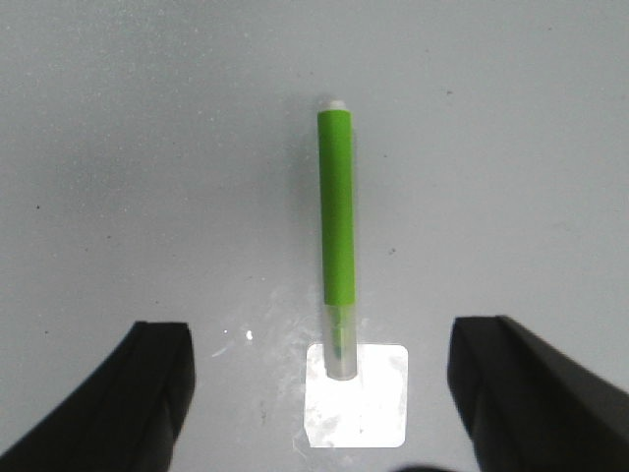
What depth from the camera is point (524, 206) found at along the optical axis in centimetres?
24.8

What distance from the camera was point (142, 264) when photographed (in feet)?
0.765

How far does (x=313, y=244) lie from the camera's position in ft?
0.788

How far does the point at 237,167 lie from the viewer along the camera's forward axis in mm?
236

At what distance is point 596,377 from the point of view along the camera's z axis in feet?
0.270

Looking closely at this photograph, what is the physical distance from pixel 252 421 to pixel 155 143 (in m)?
0.143

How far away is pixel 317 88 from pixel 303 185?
0.048m

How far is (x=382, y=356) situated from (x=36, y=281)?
170 mm

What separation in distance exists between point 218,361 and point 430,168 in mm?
142

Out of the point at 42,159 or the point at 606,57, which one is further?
the point at 606,57

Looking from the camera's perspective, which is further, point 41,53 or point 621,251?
point 621,251

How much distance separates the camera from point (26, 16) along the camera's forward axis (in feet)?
0.744

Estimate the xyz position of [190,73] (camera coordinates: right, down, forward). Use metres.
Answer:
(-0.058, -0.073, 0.233)

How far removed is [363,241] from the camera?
0.242m

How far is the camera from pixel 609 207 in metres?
0.252

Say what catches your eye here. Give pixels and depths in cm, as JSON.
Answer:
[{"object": "lime green marker", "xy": [336, 221], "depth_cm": 22.6}]

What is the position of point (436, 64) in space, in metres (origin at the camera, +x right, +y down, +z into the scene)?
(0.063, -0.080, 0.243)
